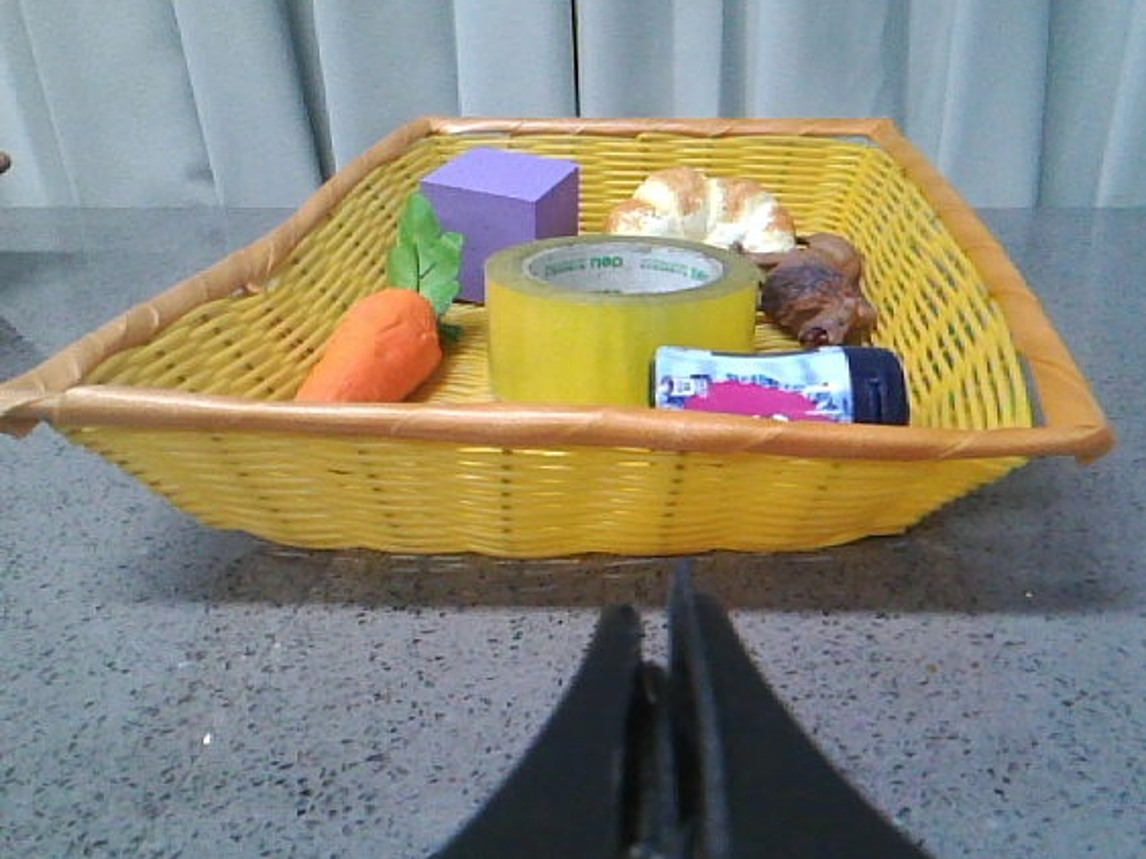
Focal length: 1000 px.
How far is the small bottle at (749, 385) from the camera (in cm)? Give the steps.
Physical size: about 7.7 cm
Edges: (652, 385), (904, 385)
Size in pixels = 904 - 652 = 252 px
Distance = focal length * physical size / size in pixels = 1000 * 7.7 / 252 = 30.6 cm
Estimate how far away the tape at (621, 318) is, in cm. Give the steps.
Physical size: about 10.1 cm
Edges: (488, 315), (753, 327)
Size in pixels = sqrt((753 - 488)^2 + (327 - 315)^2) = 265 px
Distance = focal length * physical size / size in pixels = 1000 * 10.1 / 265 = 38.1 cm
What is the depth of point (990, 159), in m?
0.728
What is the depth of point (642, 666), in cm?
9.7
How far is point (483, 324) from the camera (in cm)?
48.4
